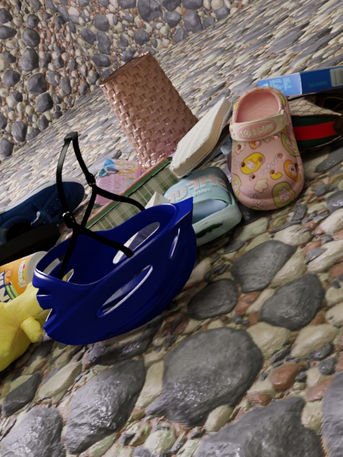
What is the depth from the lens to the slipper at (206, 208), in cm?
90.5
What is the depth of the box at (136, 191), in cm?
101.2
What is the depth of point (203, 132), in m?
0.951
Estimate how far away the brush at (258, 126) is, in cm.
106.1
